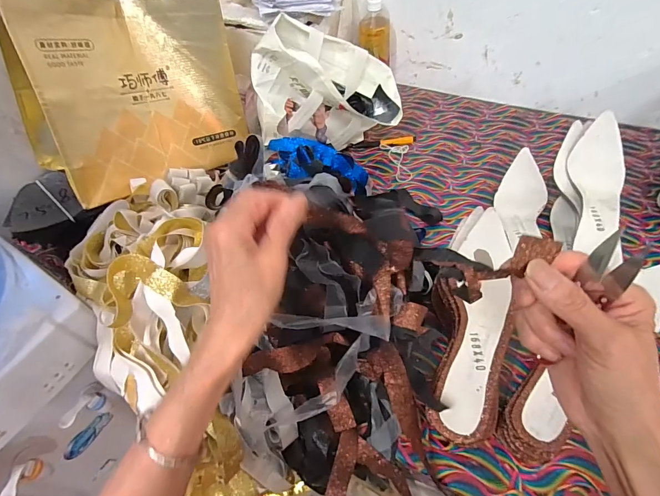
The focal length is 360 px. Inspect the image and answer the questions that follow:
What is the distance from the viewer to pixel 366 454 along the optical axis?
1.318 ft

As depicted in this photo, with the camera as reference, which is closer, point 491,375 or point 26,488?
point 491,375

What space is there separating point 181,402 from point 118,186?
45.8 cm

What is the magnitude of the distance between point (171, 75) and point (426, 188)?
50.0 cm

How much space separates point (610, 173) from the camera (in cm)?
55.1

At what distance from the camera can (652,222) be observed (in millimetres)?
573

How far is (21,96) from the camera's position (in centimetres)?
55.9

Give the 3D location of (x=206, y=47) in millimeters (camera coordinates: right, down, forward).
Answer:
(-210, -340, 607)

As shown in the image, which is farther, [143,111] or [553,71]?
[553,71]

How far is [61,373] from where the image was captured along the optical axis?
1.507 feet

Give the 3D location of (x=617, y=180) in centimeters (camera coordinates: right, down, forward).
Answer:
(43.9, -10.3, 54.7)

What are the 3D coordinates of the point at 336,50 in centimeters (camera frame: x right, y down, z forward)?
(1.3, -36.2, 65.6)

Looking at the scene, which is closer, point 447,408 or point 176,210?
point 447,408

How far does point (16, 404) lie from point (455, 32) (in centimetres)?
97.8

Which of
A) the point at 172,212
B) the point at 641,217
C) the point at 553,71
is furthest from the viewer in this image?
the point at 553,71

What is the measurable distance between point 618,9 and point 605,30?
3.4 cm

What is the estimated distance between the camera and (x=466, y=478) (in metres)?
0.38

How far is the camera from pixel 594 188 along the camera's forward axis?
0.55 m

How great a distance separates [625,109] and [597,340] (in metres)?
0.75

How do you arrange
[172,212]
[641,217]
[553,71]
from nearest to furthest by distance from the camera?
[172,212], [641,217], [553,71]

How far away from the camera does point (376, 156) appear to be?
0.73m

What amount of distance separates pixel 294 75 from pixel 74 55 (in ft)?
1.10

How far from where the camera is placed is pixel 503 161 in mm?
682
